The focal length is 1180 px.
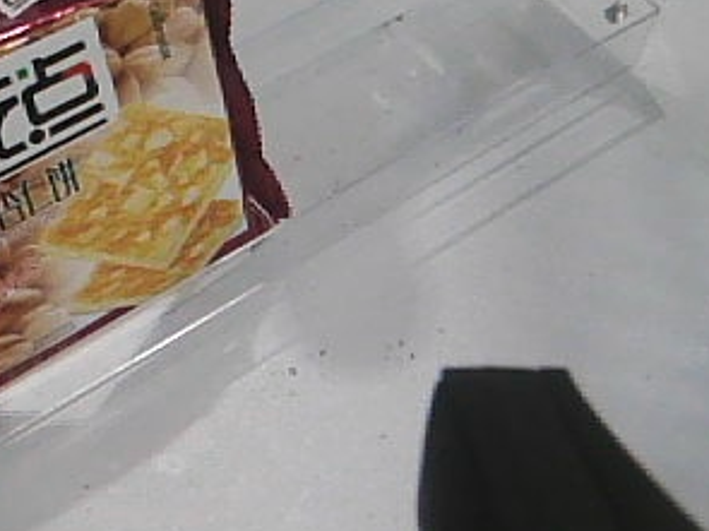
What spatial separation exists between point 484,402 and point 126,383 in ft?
0.968

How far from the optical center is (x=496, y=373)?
0.118 metres

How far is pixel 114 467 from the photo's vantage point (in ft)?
1.229

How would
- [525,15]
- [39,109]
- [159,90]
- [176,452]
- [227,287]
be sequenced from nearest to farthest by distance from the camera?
[39,109]
[159,90]
[176,452]
[227,287]
[525,15]

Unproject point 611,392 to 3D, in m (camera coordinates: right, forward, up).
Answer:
(0.083, 0.407, -0.041)

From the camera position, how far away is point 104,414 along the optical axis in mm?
383

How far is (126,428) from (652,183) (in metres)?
0.215

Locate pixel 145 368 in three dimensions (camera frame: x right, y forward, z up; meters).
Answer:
(-0.070, 0.393, -0.035)

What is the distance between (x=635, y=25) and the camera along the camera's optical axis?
0.493 metres

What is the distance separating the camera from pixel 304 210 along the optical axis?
434mm

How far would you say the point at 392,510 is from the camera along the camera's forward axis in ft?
1.237

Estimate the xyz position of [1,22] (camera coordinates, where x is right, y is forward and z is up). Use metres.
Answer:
(-0.095, 0.308, 0.066)

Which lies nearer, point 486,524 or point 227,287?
point 486,524

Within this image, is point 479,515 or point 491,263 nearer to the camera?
point 479,515

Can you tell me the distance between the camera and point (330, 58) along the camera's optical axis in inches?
18.71

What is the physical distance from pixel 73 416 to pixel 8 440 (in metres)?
0.022

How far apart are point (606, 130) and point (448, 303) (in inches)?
4.08

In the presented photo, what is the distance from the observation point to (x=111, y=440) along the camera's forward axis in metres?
0.379

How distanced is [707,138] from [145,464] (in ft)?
0.813

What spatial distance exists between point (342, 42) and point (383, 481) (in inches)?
7.39

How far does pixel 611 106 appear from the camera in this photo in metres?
0.474

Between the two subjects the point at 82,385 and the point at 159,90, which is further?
the point at 82,385

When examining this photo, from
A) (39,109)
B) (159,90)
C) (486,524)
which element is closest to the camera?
(486,524)
